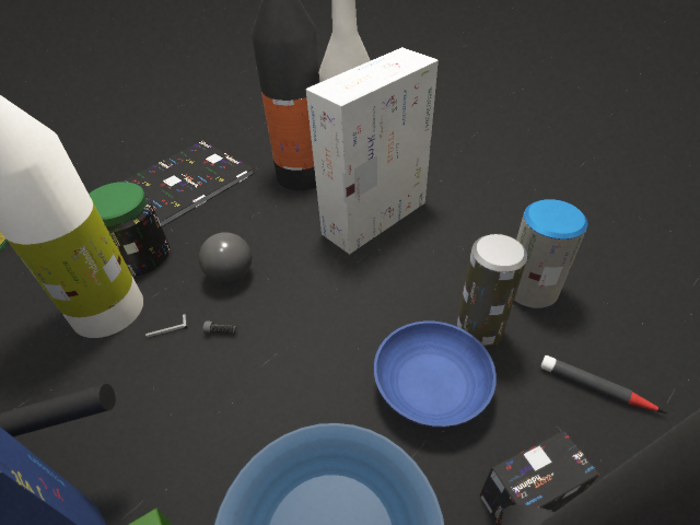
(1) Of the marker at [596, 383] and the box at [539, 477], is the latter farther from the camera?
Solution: Nope
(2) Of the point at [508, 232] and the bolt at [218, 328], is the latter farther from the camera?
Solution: Nope
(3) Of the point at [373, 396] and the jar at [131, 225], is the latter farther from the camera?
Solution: Yep
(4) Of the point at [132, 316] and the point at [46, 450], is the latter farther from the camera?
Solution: Nope
